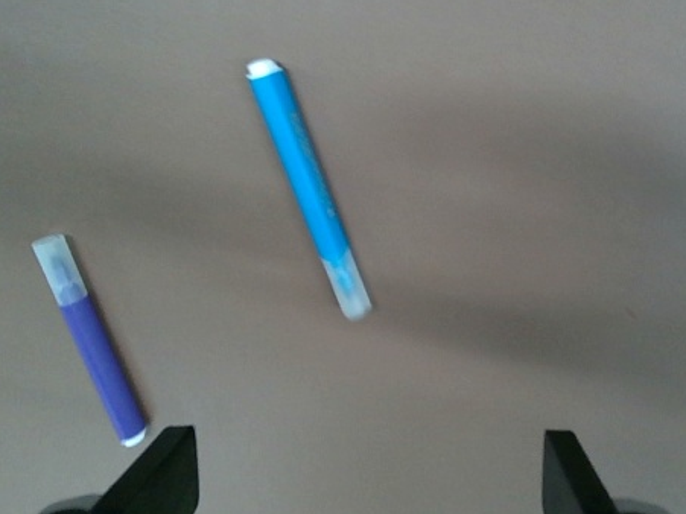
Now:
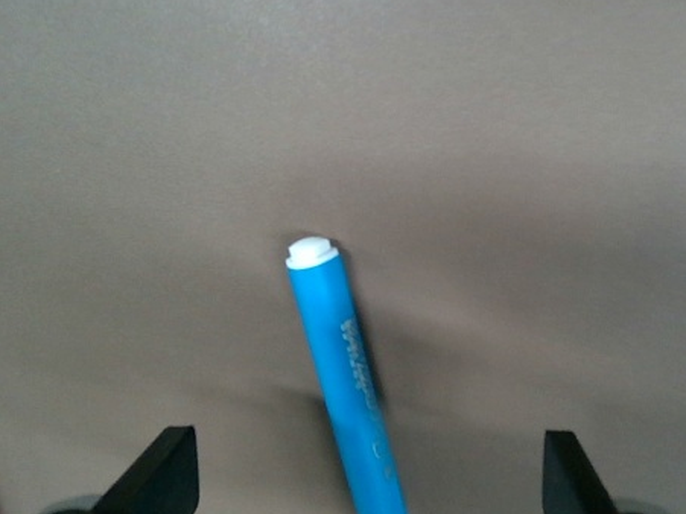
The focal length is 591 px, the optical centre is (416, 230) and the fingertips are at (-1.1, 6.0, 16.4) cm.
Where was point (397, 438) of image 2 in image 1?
[337, 195]
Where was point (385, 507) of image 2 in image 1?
[331, 236]
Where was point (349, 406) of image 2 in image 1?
[300, 165]
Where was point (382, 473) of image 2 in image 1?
[327, 214]
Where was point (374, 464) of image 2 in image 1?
[322, 209]
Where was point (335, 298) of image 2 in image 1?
[281, 98]
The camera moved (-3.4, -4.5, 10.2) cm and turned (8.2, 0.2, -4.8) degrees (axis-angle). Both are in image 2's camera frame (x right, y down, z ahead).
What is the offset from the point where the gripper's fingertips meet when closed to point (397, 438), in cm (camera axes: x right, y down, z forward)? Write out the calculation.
Same point in image 1: (337, 195)
Lens distortion: small
With the camera's turn undone = (337, 195) rotated by (-8.2, -0.2, 4.8) degrees = (334, 273)
Parallax in y = 273 − 438 = -165 px
Pixels from centre = 273 − 230 = 43 px
Depth = (focal length × move down − pixels from centre × move ahead) ÷ parallax = (591 × (-4.5) − 43 × 10.2) ÷ (-165) = (-2659.5 − 438.6) ÷ (-165) = -3098.1 ÷ (-165) = 18.8 cm
Right of the camera = (x − centre x) × depth ÷ focal length = (397 − 416) × 18.8 ÷ 591 = -0.6 cm
Down from the camera = (y − centre y) × depth ÷ focal length = (438 − 230) × 18.8 ÷ 591 = 6.6 cm
From the fingertips = (right, down, depth) − fingertips = (-0.6, 6.6, 18.8) − (-1.1, 6.0, 16.4) = (0.5, 0.6, 2.4) cm
If I closed now, would that point be between the fingertips? no
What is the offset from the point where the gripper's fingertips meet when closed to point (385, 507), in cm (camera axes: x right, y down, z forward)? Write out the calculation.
Same point in image 1: (331, 236)
Lens distortion: small
With the camera's turn undone = (331, 236) rotated by (-8.2, -0.2, 4.8) degrees = (324, 314)
Parallax in y = 314 − 507 = -193 px
Pixels from centre = 314 − 230 = 84 px
Depth = (focal length × move down − pixels from centre × move ahead) ÷ parallax = (591 × (-4.5) − 84 × 10.2) ÷ (-193) = (-2659.5 − 856.8) ÷ (-193) = -3516.3 ÷ (-193) = 18.2 cm
Right of the camera = (x − centre x) × depth ÷ focal length = (385 − 416) × 18.2 ÷ 591 = -1.0 cm
Down from the camera = (y − centre y) × depth ÷ focal length = (507 − 230) × 18.2 ÷ 591 = 8.5 cm
From the fingertips = (right, down, depth) − fingertips = (-1.0, 8.5, 18.2) − (-1.1, 6.0, 16.4) = (0.1, 2.5, 1.8) cm
If I closed now, would that point be between the fingertips? no
